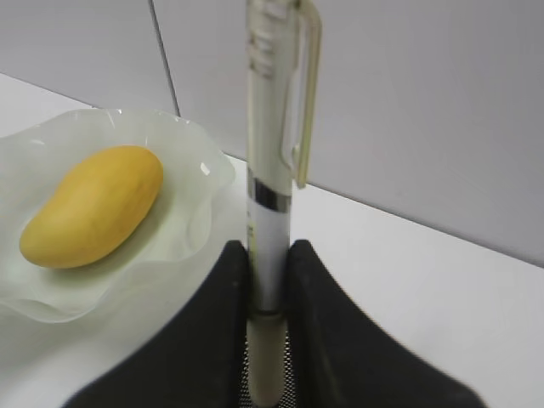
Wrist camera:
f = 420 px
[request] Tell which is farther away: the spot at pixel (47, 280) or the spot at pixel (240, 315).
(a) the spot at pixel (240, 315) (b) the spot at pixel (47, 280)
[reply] b
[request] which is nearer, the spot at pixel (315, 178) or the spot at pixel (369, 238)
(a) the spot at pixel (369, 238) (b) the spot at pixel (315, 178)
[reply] a
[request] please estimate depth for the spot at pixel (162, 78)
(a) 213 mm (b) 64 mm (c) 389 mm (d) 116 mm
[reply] c
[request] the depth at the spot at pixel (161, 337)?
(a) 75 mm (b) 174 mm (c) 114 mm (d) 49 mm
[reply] a
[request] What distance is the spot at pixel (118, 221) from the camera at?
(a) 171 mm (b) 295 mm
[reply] b
